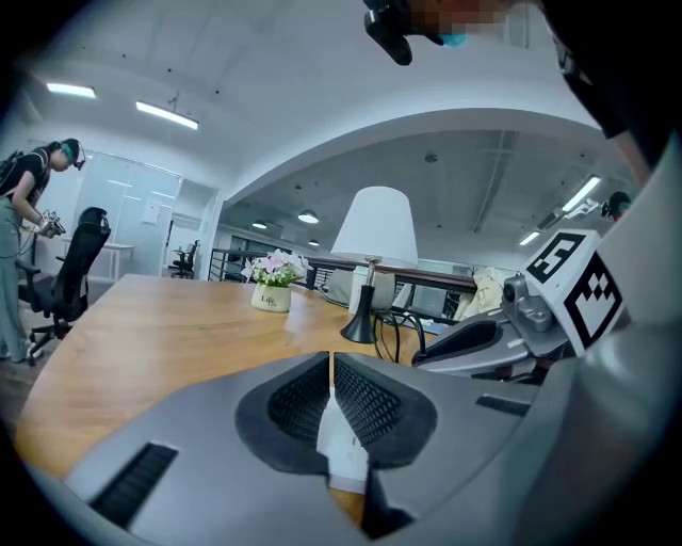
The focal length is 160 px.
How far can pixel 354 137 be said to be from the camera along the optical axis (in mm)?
1189

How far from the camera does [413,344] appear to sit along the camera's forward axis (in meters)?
0.385

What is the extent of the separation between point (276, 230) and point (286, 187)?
2123 millimetres

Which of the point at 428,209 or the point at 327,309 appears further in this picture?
the point at 428,209

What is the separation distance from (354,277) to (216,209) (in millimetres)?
3926

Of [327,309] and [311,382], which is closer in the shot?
[311,382]

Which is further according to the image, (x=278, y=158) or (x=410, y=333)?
(x=278, y=158)

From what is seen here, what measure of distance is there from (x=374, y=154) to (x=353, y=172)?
700mm

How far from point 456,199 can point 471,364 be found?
13.990 ft

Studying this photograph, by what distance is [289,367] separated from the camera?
3.14 inches

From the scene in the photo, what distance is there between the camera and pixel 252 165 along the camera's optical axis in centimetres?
243.4

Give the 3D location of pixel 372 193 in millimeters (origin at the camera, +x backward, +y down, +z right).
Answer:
(-333, -179, 75)

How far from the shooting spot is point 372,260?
15.51 inches

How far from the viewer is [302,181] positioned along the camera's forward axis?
11.833 ft

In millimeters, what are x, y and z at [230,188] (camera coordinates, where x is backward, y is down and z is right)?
(-3012, -1954, -2462)

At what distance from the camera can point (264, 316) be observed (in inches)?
16.11

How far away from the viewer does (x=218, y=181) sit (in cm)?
276.6

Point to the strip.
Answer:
(343, 448)
